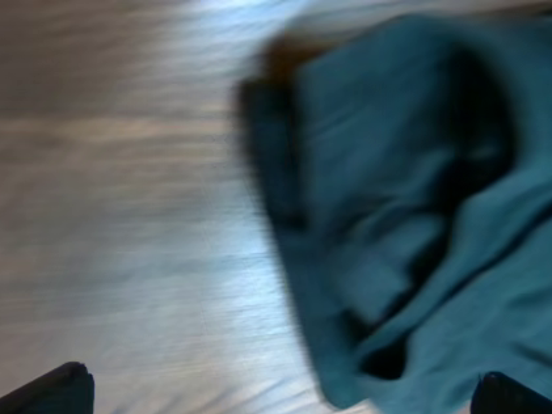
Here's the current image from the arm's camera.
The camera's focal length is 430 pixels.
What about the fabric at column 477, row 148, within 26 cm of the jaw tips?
Yes.
